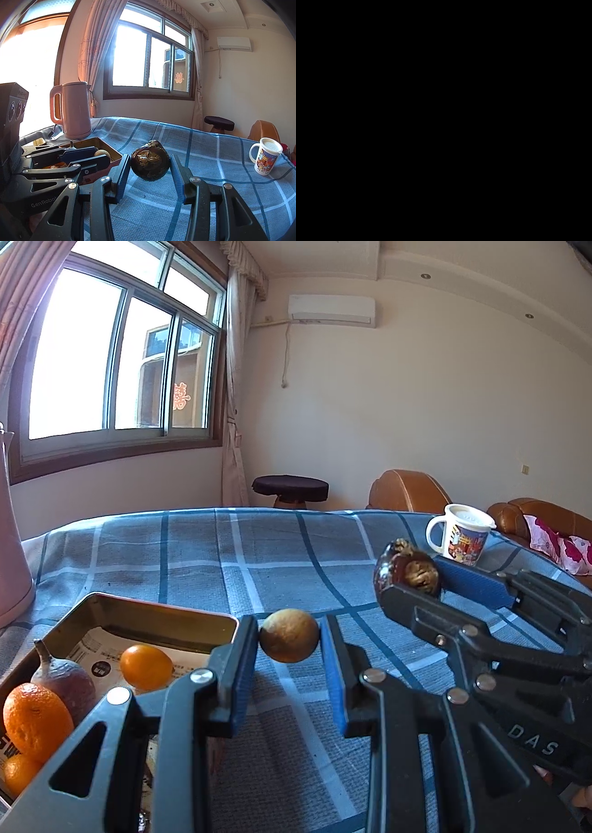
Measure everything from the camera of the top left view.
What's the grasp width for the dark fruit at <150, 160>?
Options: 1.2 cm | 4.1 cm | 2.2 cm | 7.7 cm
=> 4.1 cm
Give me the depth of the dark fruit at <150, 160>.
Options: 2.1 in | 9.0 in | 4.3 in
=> 4.3 in
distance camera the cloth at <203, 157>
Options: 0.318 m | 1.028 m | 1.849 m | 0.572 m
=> 0.318 m
